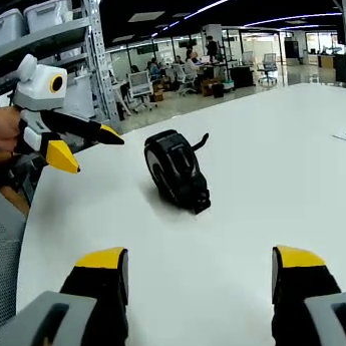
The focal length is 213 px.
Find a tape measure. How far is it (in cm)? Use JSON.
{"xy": [175, 167], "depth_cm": 23.8}
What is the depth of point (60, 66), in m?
1.676
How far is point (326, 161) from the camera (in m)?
0.291
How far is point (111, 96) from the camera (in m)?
0.954
